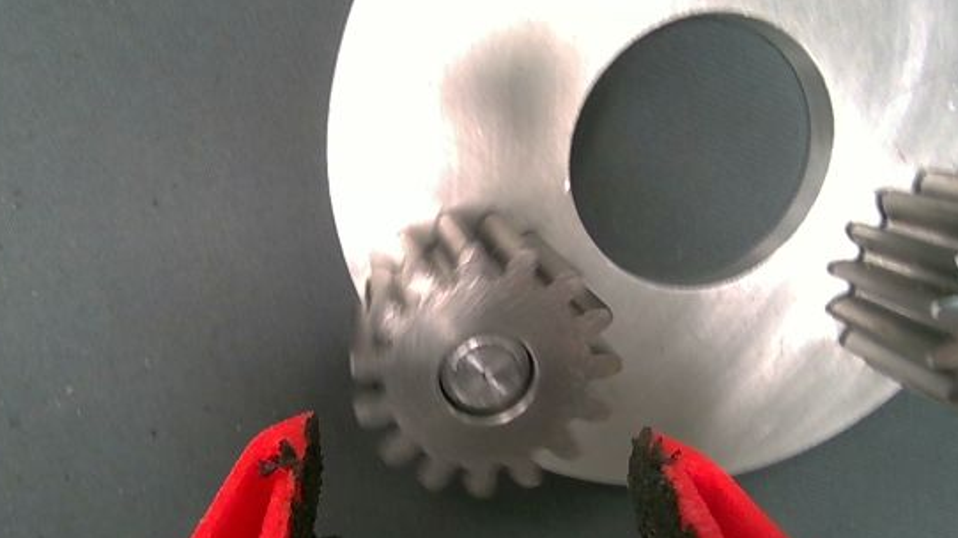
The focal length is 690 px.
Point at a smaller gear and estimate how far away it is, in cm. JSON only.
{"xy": [486, 376], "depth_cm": 10.4}
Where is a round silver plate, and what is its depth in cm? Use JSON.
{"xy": [418, 119], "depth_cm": 12.7}
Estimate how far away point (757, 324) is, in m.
0.143
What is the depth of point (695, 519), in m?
0.078
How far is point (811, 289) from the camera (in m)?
0.142
